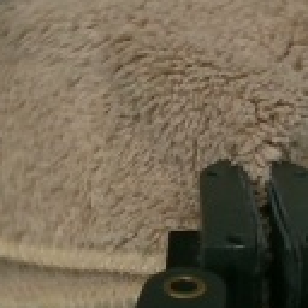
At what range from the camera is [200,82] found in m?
0.13

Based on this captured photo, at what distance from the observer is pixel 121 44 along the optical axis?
0.15 m

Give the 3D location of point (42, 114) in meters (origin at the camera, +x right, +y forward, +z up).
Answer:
(-0.030, 0.146, 0.011)

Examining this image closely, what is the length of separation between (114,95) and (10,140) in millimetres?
31

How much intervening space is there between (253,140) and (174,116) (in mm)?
22

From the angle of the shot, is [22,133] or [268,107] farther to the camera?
[22,133]

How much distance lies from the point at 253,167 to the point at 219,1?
0.06 metres

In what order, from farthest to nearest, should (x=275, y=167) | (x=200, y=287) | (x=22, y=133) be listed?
(x=22, y=133) → (x=275, y=167) → (x=200, y=287)

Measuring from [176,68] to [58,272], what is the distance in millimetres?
57

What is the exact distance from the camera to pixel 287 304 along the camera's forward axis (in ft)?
0.24

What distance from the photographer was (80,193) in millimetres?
126

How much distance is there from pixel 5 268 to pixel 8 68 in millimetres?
62

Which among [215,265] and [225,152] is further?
[225,152]

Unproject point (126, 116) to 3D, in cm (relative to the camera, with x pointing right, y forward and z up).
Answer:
(-0.6, 13.4, 0.9)

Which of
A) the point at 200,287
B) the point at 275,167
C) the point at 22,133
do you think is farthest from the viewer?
the point at 22,133

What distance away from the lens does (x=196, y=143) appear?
12.0 cm

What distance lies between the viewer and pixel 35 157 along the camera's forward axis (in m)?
0.14

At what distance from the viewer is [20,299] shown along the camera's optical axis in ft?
0.40

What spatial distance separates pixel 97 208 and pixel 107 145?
18 mm

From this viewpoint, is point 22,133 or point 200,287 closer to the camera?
point 200,287

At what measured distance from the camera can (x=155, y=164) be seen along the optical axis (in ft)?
0.40

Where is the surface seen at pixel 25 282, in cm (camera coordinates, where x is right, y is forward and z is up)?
(-2.9, 12.4, -3.0)

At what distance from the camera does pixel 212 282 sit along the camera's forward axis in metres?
0.07
